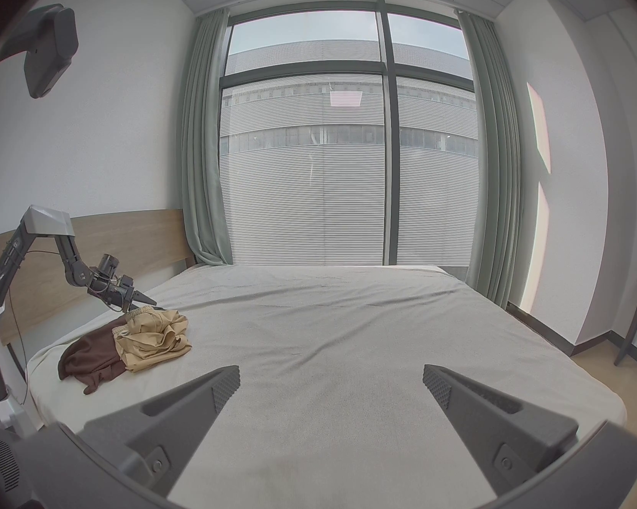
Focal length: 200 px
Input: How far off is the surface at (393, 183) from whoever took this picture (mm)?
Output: Looks like 1356 mm.
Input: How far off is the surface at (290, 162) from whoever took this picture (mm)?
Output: Looks like 1511 mm.
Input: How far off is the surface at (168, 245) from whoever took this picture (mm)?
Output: Looks like 1255 mm.
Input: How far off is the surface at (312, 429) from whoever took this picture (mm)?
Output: Looks like 294 mm.
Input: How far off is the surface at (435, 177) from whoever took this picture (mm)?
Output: Looks like 1335 mm.
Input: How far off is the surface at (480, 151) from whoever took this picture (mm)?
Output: Looks like 1171 mm.
